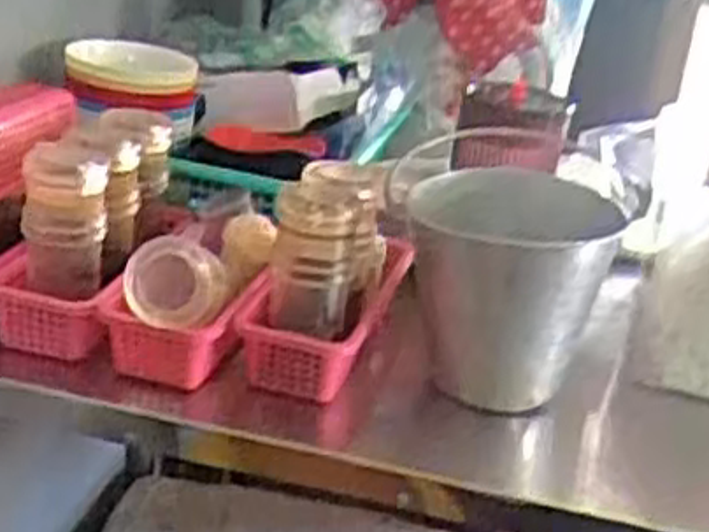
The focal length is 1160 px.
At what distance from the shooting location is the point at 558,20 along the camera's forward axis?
1.223 metres

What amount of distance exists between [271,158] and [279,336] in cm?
24.6

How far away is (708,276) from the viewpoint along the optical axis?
84.8cm

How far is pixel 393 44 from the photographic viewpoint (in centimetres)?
114.7

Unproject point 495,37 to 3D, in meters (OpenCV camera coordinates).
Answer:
(0.144, -0.233, 1.195)

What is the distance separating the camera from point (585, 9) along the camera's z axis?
126.0 centimetres

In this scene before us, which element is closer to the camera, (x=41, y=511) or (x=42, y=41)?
(x=42, y=41)

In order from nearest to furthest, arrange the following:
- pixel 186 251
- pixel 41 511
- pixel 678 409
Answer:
pixel 186 251 → pixel 678 409 → pixel 41 511

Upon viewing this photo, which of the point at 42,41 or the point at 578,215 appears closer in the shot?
the point at 578,215

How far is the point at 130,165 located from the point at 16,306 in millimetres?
136

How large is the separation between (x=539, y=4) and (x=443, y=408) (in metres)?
0.540

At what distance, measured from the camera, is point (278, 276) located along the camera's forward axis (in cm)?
76.9

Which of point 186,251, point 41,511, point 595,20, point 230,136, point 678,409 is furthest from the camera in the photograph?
point 595,20

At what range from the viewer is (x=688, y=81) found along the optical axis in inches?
59.43

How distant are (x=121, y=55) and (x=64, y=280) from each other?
0.742ft

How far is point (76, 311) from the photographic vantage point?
2.557ft

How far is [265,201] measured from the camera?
919mm

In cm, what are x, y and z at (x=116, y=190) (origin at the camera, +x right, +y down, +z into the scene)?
(-17.4, -5.5, 83.8)

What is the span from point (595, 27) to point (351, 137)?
41.9 centimetres

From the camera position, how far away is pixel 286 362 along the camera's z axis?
78.5 centimetres

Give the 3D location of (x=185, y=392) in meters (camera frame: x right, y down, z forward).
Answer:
(-0.118, 0.088, 0.802)

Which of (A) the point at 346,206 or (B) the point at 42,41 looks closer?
(A) the point at 346,206

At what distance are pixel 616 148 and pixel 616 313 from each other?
19.2 cm
